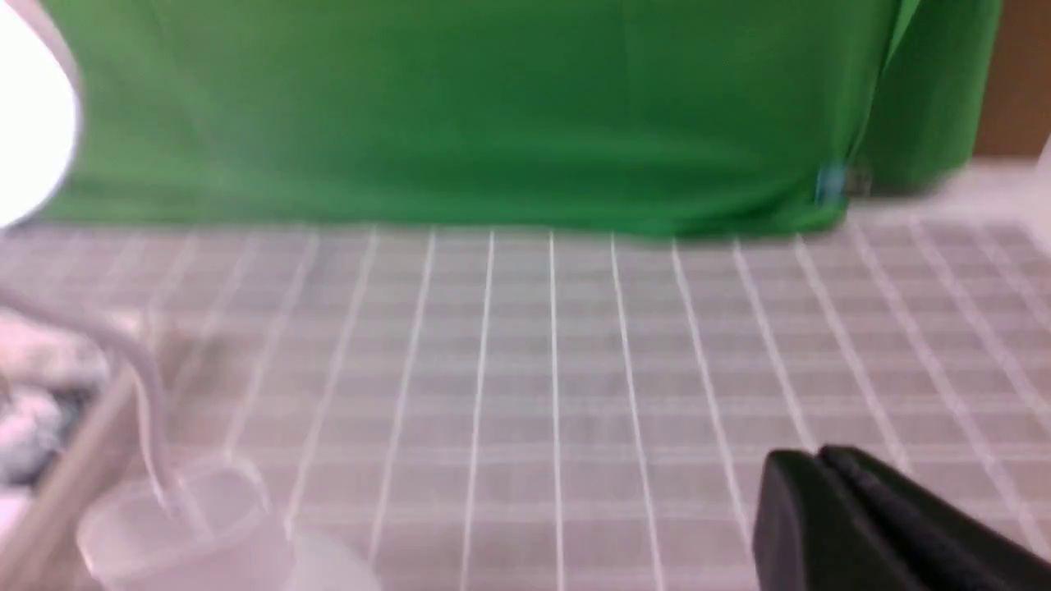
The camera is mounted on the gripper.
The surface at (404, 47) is 143 mm above the tabletop.
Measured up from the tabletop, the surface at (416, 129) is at 80 mm.
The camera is 331 mm above the tabletop.
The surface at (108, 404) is 28 mm above the tabletop.
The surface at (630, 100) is 103 mm above the tabletop.
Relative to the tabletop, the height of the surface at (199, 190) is 30 mm.
